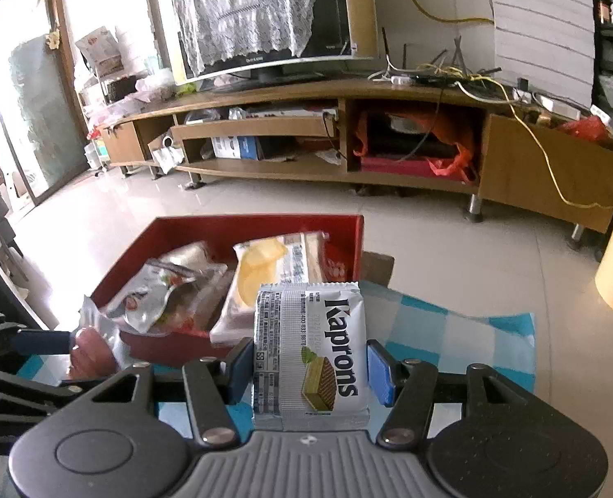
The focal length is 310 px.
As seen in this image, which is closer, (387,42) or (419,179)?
(419,179)

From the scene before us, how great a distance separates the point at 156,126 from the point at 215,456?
1674 millimetres

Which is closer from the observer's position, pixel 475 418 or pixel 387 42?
pixel 475 418

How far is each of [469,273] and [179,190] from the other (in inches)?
48.06

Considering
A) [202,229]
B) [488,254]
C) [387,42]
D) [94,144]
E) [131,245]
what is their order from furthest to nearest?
[94,144] → [387,42] → [488,254] → [202,229] → [131,245]

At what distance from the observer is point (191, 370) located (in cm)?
8.7

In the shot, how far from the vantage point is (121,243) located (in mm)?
1051

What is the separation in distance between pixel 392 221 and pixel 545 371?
0.610m

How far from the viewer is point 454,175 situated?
0.786 meters

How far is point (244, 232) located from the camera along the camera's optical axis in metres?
0.385

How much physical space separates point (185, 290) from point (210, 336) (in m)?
0.081

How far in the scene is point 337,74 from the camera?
40.10 inches

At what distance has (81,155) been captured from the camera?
2.148m

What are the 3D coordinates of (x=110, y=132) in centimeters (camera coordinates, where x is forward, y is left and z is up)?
(139.5, 110.4, 69.0)

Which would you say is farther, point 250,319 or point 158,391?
point 250,319

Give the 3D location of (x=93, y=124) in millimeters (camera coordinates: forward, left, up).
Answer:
(1609, 1449, 891)

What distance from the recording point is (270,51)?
0.949 metres

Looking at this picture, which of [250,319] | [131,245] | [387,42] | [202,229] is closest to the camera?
[250,319]

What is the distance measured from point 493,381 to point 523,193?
813 millimetres

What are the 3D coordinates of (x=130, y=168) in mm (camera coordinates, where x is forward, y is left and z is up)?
(1721, 1140, 549)

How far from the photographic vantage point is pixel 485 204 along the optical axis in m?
0.932

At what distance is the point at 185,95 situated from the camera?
1334 mm

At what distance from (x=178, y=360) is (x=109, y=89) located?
1878 mm
